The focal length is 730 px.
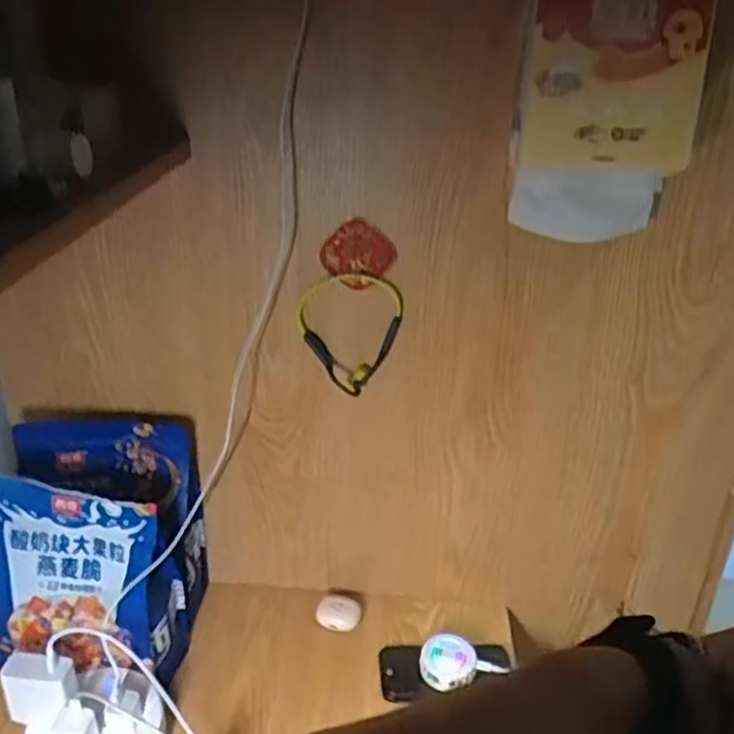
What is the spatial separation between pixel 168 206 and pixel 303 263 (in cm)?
14.5

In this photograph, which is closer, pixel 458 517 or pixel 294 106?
pixel 294 106

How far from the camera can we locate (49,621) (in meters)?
0.737

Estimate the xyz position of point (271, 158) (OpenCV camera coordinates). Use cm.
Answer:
(-9.1, -19.8, 69.3)

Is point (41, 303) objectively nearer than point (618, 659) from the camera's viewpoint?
No

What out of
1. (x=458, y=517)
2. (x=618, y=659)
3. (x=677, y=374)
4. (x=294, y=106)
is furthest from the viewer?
(x=458, y=517)

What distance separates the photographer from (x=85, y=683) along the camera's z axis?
71.9cm

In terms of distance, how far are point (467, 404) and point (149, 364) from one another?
350 millimetres

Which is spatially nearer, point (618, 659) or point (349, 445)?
point (618, 659)

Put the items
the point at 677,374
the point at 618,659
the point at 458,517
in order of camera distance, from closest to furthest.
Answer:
the point at 618,659, the point at 677,374, the point at 458,517

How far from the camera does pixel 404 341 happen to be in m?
0.773

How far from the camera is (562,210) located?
664mm

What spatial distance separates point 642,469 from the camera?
2.691 ft

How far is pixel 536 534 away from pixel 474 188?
42.4cm

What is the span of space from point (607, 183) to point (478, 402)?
10.82 inches

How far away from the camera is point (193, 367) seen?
0.794 metres

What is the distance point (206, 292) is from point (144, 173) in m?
0.130

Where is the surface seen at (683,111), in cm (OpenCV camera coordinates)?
(27.0, -21.8, 62.2)

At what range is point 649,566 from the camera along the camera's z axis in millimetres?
874

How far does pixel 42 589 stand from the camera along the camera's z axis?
0.730 metres

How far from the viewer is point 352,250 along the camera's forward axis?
73.1 centimetres

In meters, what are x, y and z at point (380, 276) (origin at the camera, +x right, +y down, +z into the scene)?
(0.013, -0.091, 0.737)

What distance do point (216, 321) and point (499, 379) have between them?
307 mm
